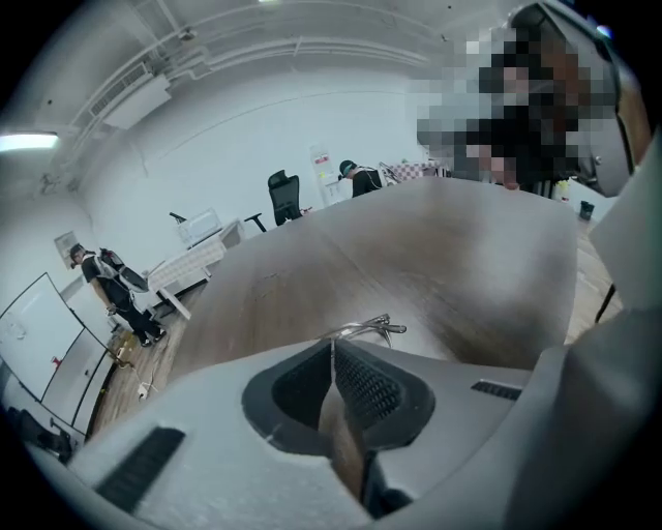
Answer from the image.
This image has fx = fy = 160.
- farther of point (234, 209) and point (261, 276): point (234, 209)
- lens-to-point (447, 225) distance (meters): 0.30
- nearest pick (point (272, 157), point (408, 210)): point (408, 210)
